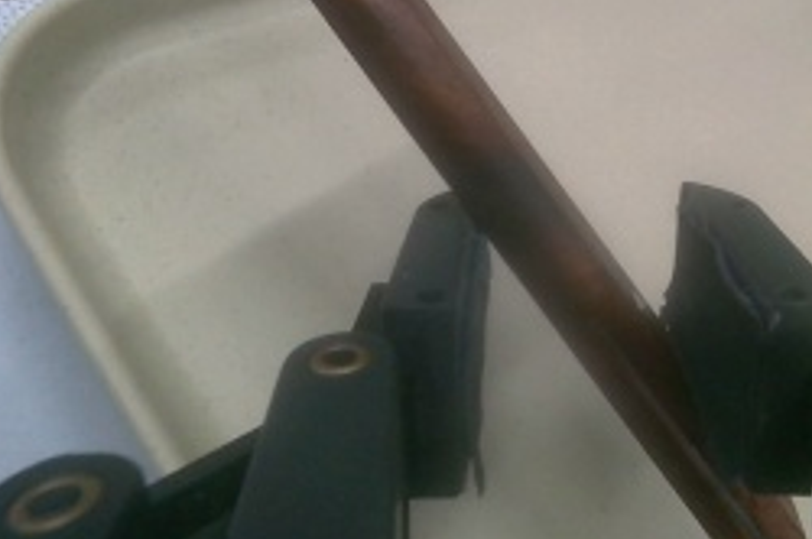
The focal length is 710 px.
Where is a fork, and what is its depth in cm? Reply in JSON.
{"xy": [508, 186], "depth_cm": 8.2}
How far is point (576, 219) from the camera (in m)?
0.087
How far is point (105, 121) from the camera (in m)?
0.119
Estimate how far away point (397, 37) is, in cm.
7.7
